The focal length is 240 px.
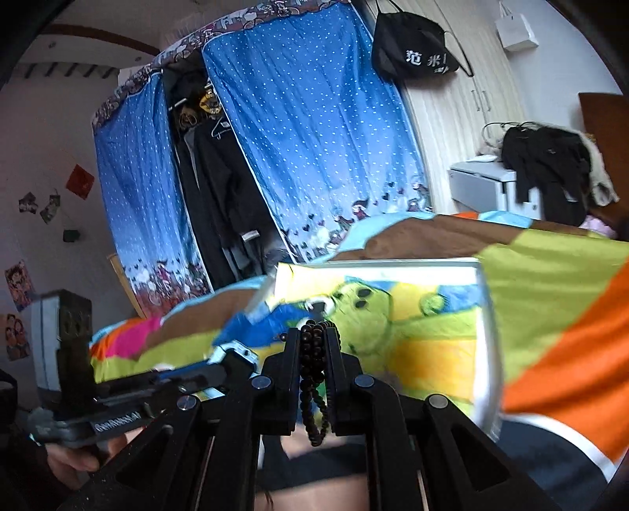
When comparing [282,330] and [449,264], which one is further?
[282,330]

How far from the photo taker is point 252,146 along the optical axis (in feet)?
2.768

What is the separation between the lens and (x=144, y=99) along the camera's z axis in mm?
736

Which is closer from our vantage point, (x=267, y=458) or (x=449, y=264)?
(x=267, y=458)

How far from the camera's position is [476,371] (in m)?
0.212

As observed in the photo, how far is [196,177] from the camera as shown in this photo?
3.065ft

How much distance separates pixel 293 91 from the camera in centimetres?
75.6

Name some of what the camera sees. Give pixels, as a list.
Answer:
- bead strand [313,377]

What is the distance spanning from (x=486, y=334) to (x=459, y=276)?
10.2cm

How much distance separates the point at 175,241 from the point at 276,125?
0.711 meters

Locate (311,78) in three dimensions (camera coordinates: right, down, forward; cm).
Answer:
(0.3, -76.6, 72.1)

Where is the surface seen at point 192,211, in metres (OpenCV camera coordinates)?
(-0.541, -0.288, 0.994)

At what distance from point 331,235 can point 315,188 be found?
208mm

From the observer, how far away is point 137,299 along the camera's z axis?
1.182 m

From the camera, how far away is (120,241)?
1.085 metres

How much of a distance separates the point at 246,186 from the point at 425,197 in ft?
2.478

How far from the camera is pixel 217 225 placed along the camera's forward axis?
1.023m

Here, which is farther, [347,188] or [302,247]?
[302,247]
